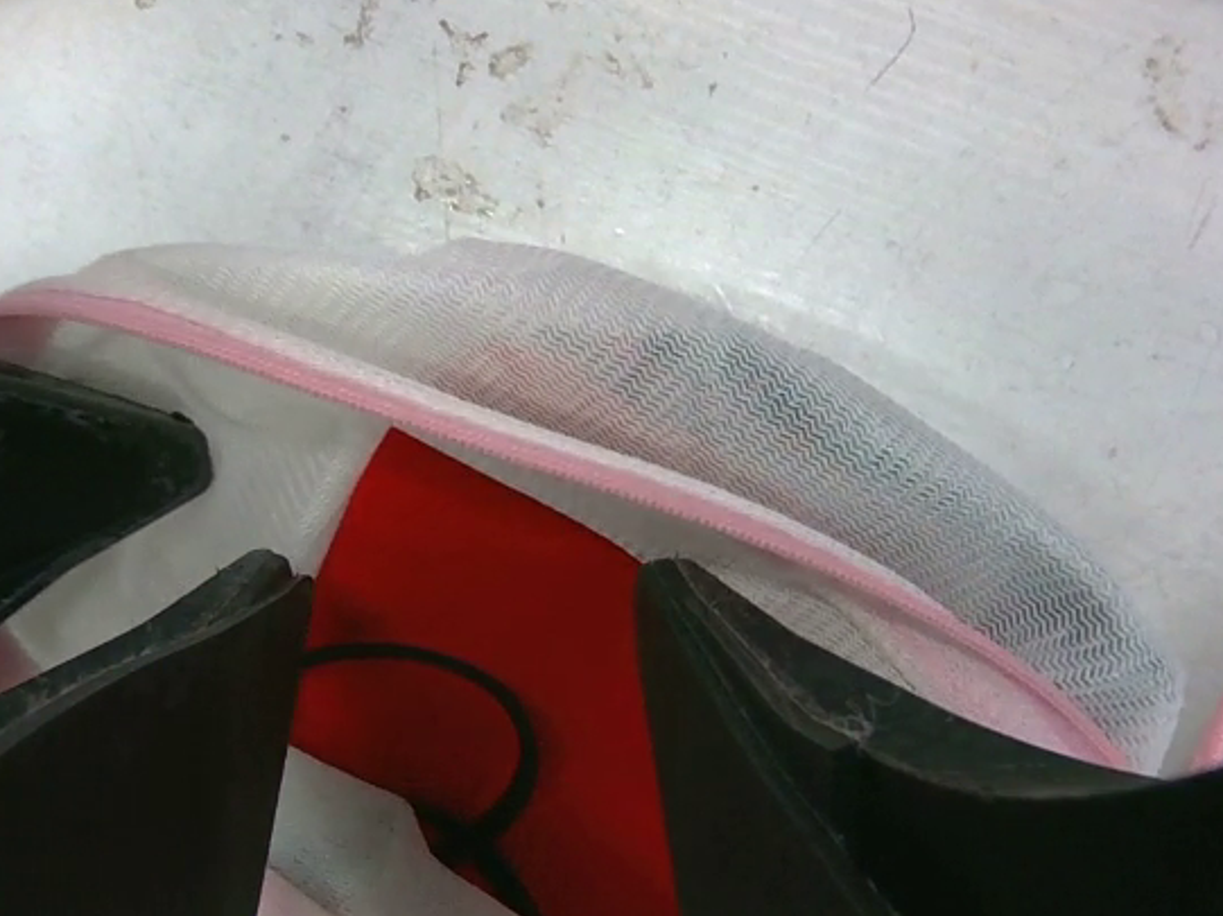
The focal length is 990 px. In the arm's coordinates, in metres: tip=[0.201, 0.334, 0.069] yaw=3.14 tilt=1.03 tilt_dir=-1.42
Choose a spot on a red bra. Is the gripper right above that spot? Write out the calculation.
Red bra: pixel (586, 684)
Going straight down, the gripper lands at: (501, 577)
Offset right in the picture: about 0.013 m
Offset up in the picture: about -0.019 m
Picture right, in the arm's axes = (cos(yaw), sin(yaw)) = (cos(3.14), sin(3.14)) = (-1.000, 0.002)
Picture up, in the arm's axes = (-sin(yaw), cos(yaw)) = (-0.002, -1.000)
Move = offset right * picture right + offset up * picture up = 0.013 * (-1.000, 0.002) + (-0.019) * (-0.002, -1.000) = (-0.013, 0.019) m
Goal = tip + move = (0.201, 0.334) + (-0.013, 0.019) = (0.188, 0.353) m
Distance to move = sqrt((-0.013)^2 + 0.019^2) = 0.023 m
Lined up (within 0.02 m)? 0.023 >= 0.02, so no
